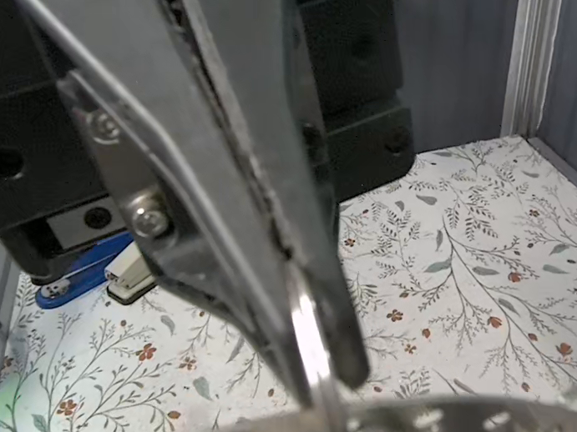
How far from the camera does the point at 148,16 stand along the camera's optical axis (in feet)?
0.311

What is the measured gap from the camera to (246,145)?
7.9 centimetres

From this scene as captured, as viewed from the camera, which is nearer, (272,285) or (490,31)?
(272,285)

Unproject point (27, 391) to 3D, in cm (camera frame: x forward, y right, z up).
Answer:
(57.6, -22.8, -15.0)

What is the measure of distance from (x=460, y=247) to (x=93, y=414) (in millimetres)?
415

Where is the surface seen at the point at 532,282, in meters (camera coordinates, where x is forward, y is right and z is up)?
(0.600, 0.279, -0.071)

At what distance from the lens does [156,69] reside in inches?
3.46

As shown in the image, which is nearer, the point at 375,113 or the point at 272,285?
the point at 272,285

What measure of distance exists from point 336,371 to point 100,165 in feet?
0.235

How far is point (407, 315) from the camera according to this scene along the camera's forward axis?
587mm

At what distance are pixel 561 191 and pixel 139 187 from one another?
0.732m

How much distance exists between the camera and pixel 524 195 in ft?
2.390

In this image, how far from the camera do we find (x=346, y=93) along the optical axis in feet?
0.467

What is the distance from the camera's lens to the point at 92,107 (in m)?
0.110

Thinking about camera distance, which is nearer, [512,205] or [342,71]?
[342,71]

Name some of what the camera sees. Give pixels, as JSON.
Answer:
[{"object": "small keyring", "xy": [305, 327]}]

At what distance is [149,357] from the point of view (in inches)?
23.23

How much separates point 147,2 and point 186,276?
0.158 feet
